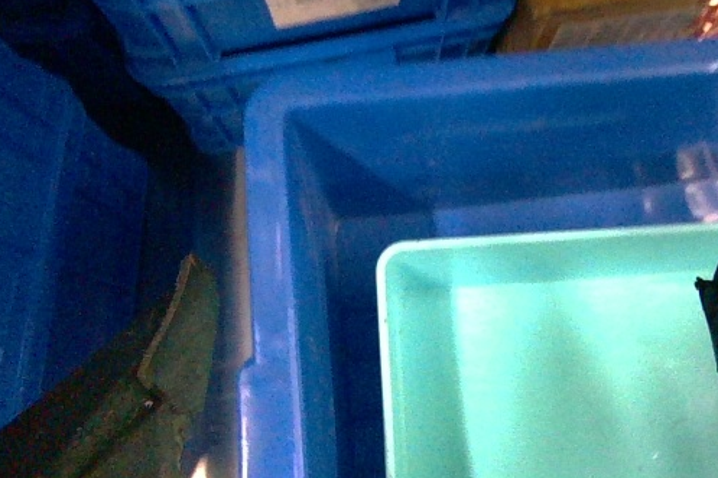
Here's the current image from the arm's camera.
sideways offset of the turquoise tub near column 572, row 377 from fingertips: Right 9 cm
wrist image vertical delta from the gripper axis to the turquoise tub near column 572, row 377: Down 23 cm
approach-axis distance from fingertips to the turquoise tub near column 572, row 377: 17 cm
